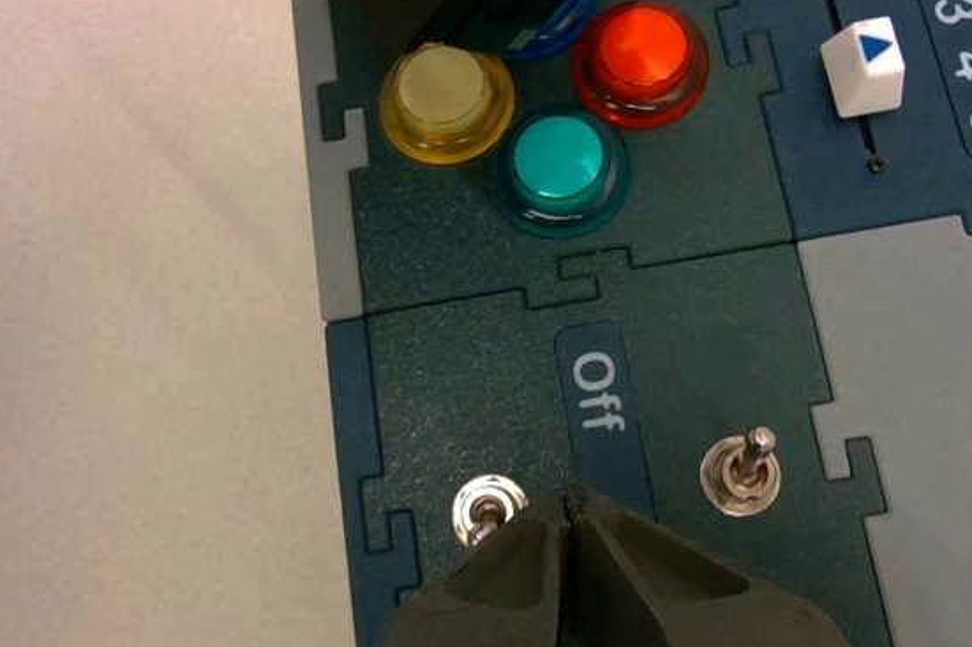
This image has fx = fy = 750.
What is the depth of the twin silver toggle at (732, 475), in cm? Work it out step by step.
True span ≈ 1.6 cm
Endpoints: (701, 480), (779, 468)
Span in pixels = √((779 - 701)² + (480 - 468)²) = 79 px
Depth = focal length × true span / span in pixels = 750 × 1.6 / 79 = 15.2 cm
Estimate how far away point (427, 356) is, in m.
0.17
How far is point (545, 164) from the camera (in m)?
0.17
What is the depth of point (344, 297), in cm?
17.7
